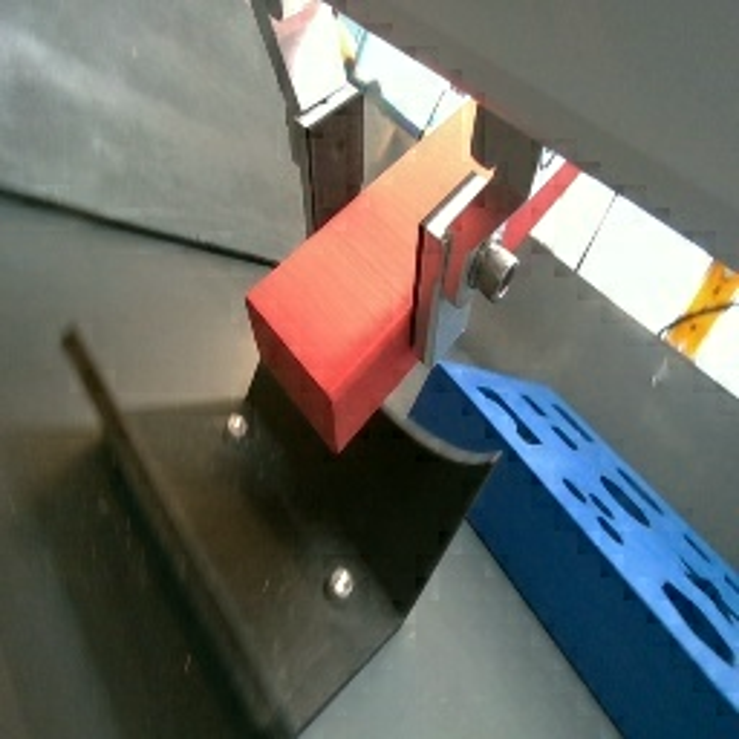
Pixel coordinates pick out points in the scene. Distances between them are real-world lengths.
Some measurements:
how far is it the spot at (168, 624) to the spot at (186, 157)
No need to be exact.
30 centimeters.
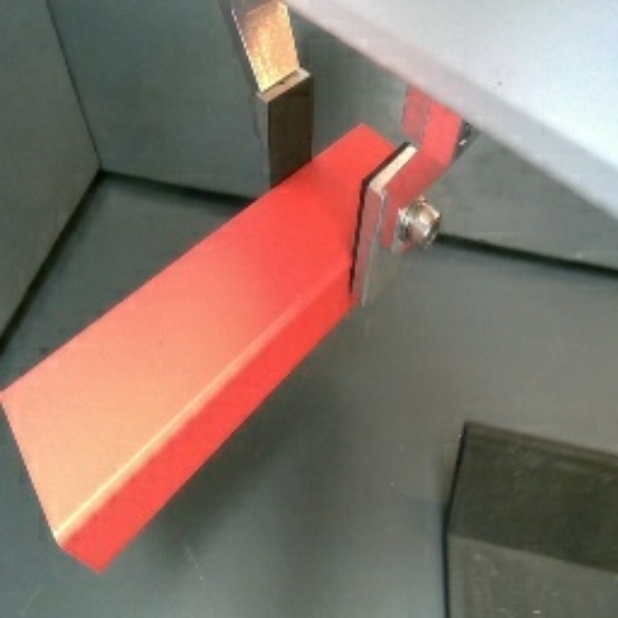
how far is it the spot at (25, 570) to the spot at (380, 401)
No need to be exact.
18 centimeters.
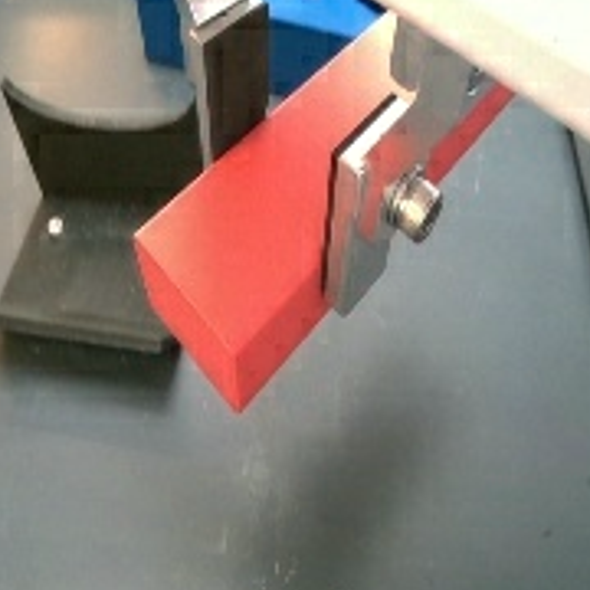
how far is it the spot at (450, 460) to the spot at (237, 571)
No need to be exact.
12 centimeters.
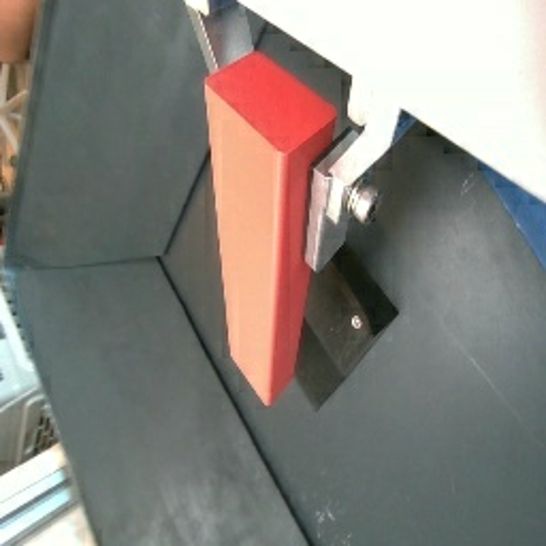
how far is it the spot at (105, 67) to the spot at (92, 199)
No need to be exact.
14 centimeters.
